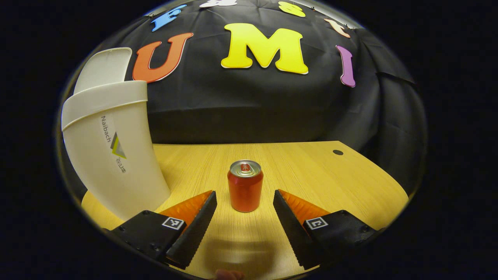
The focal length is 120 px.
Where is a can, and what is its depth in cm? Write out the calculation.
Location: (245, 186)
Endpoints: (228, 186), (262, 186)
Apparent span = 262 - 228 = 34 px
True span ≈ 5.3 cm
Distance = focal length × true span / apparent span = 120 × 5.3 / 34 = 18.7 cm
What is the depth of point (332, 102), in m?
0.451
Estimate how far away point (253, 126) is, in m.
0.493
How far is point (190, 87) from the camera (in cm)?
38.8
